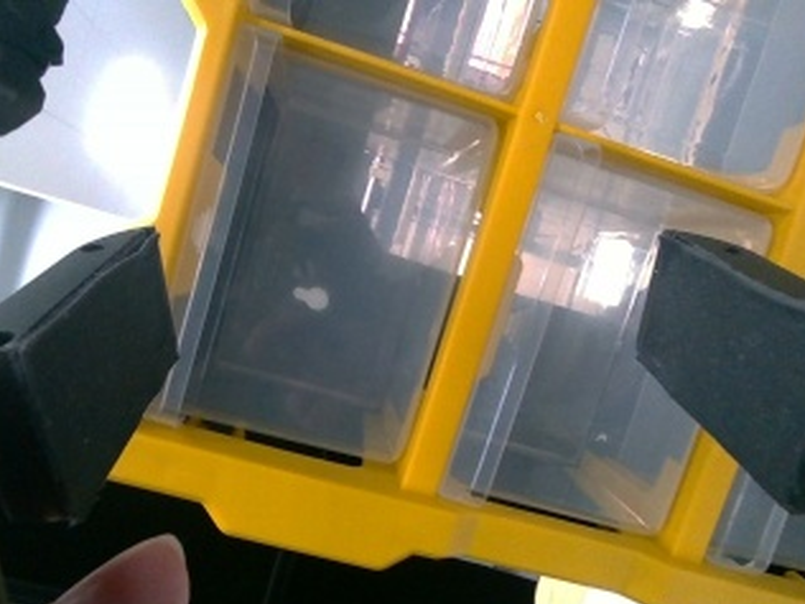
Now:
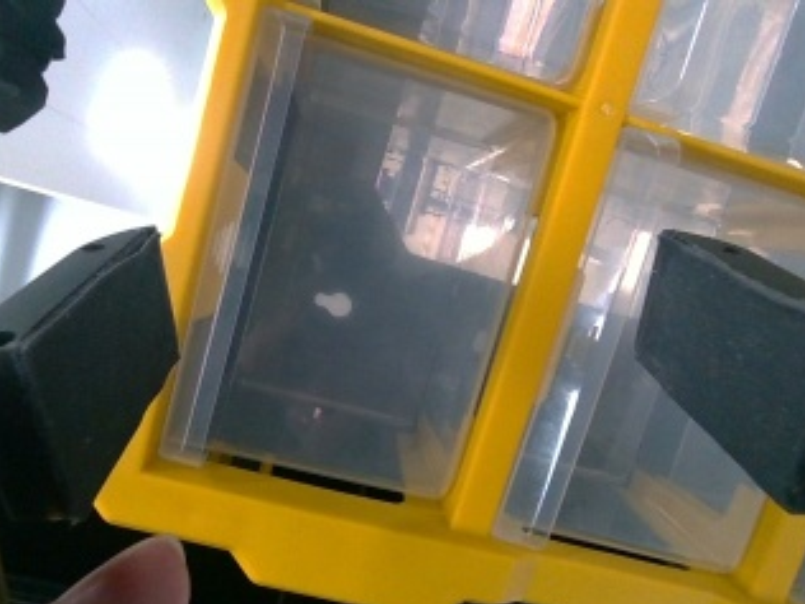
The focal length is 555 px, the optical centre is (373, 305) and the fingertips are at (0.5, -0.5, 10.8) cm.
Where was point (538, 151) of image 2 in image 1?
[483, 154]
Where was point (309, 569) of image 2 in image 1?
[273, 521]
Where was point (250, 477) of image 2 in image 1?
[224, 439]
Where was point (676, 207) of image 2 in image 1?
[603, 205]
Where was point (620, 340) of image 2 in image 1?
[550, 325]
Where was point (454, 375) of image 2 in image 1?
[410, 359]
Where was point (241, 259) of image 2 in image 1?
[216, 239]
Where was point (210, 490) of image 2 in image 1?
[185, 447]
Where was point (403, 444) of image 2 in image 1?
[368, 421]
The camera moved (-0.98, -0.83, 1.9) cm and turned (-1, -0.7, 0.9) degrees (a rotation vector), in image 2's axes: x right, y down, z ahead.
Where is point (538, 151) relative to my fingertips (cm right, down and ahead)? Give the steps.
In image 1: (483, 154)
Lens distortion: small
With the camera's turn undone = (483, 154) rotated by (1, 0.7, -0.9) degrees = (488, 141)
Disparity in x = 488 - 538 = -50 px
Pixels from centre = 488 - 373 = 115 px
Depth = (focal length * move right - pixels from centre * move ahead) / disparity = (555 * (-0.98) - 115 * 1.9) / (-50) = (-543.9 - 218.5) / (-50) = -762.4 / (-50) = 15.2 cm
Right of the camera = (x - centre x) * depth / focal length = (538 - 373) * 15.2 / 555 = 4.5 cm
Down from the camera = (y - centre y) * depth / focal length = (151 - 305) * 15.2 / 555 = -4.2 cm
From the fingertips = (right, down, depth) - fingertips = (4.5, -4.2, 15.2) - (0.5, -0.5, 10.8) = (4.0, -3.7, 4.4) cm
Between the fingers? no
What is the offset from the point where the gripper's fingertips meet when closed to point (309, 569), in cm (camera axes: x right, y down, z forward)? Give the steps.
In image 1: (273, 521)
Lens distortion: small
With the camera's turn undone = (273, 521) rotated by (1, 0.7, -0.9) degrees = (284, 511)
Disparity in y = 511 - 569 = -58 px
Pixels from centre = 511 - 305 = 206 px
Depth = (focal length * move down - pixels from centre * move ahead) / disparity = (555 * (-0.83) - 206 * 1.9) / (-58) = (-460.65 - 391.4) / (-58) = -852.05 / (-58) = 14.7 cm
Right of the camera = (x - centre x) * depth / focal length = (309 - 373) * 14.7 / 555 = -1.7 cm
Down from the camera = (y - centre y) * depth / focal length = (569 - 305) * 14.7 / 555 = 7.0 cm
From the fingertips = (right, down, depth) - fingertips = (-1.7, 7.0, 14.7) - (0.5, -0.5, 10.8) = (-2.2, 7.5, 3.9) cm
Between the fingers? no
